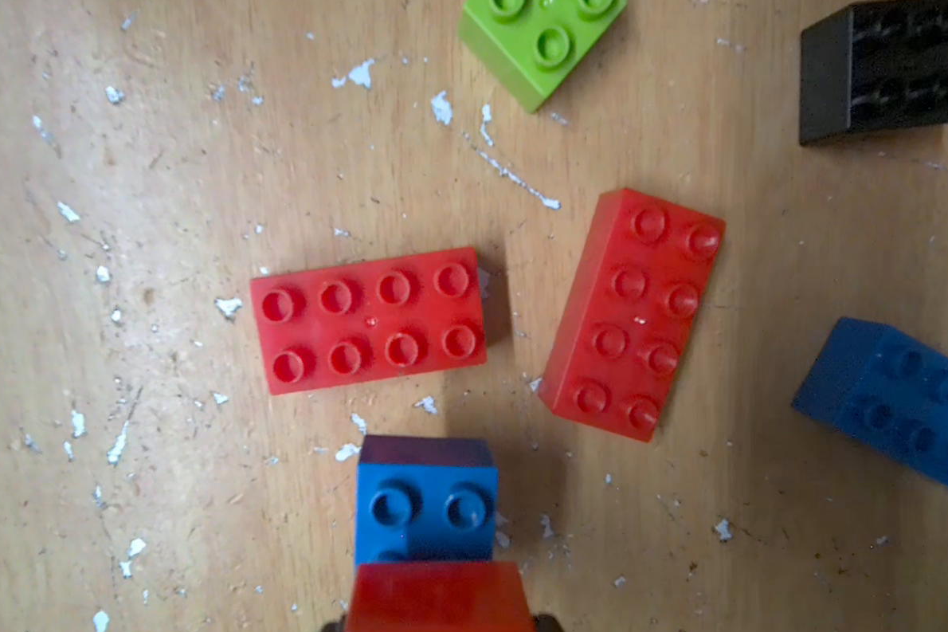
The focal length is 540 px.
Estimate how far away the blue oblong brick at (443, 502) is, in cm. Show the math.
Physical size ≈ 3.0 cm
Edges: (357, 499), (496, 505)
Size in the image = √((496 - 357)² + (505 - 499)²) = 139 px
Depth = focal length × physical size / size in the image = 540 × 3.0 / 139 = 11.7 cm
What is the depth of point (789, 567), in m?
0.187
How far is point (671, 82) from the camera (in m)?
0.160
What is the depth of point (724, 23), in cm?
15.8
